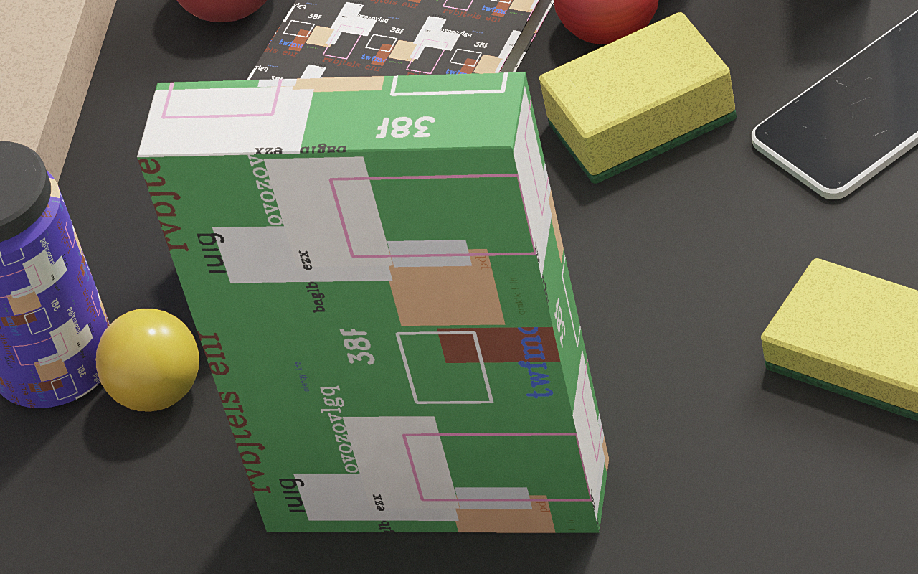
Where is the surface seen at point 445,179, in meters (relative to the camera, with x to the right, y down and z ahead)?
(-0.006, -0.050, 1.516)

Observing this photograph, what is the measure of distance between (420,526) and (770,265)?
0.254m

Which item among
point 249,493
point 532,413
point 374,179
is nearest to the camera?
point 374,179

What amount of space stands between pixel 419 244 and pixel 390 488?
0.634ft

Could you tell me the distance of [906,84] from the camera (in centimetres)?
187.4

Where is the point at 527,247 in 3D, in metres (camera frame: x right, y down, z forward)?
(0.032, -0.018, 1.544)

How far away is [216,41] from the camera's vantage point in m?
2.013

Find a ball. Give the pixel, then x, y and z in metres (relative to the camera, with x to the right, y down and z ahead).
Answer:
(147, 359), at (-0.169, 0.040, 1.775)

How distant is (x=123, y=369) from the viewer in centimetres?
177.7

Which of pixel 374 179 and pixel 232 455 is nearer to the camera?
pixel 374 179

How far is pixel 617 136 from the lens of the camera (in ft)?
6.090

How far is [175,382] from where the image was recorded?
1.784m

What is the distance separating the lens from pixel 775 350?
1741 millimetres

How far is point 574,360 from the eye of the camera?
164.2 cm

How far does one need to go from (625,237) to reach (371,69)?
0.671ft

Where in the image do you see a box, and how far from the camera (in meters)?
(382, 300), 1.587 meters

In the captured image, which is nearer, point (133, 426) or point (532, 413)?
point (532, 413)

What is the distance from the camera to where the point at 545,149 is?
6.236 ft

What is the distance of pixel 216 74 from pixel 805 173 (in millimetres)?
381
